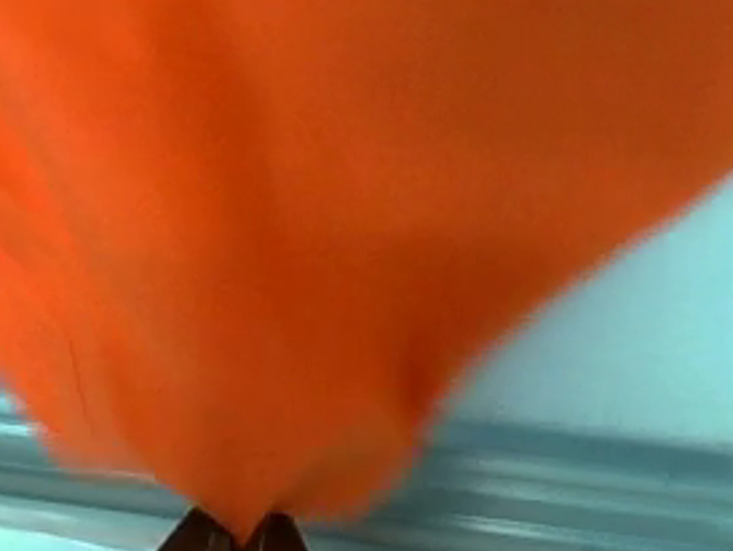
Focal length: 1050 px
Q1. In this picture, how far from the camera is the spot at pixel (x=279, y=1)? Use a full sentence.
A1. Looking through the camera, the spot at pixel (x=279, y=1) is about 14.1cm away.

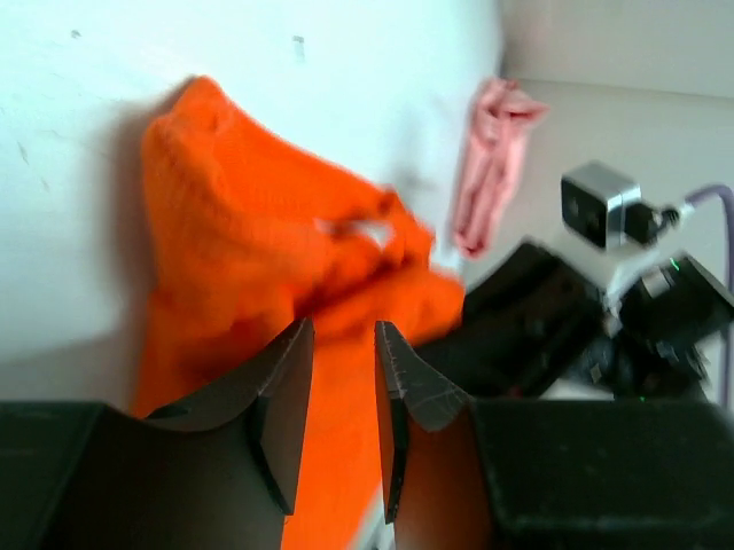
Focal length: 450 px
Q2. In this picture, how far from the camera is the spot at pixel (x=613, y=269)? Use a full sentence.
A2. Looking through the camera, the spot at pixel (x=613, y=269) is about 27.7cm away.

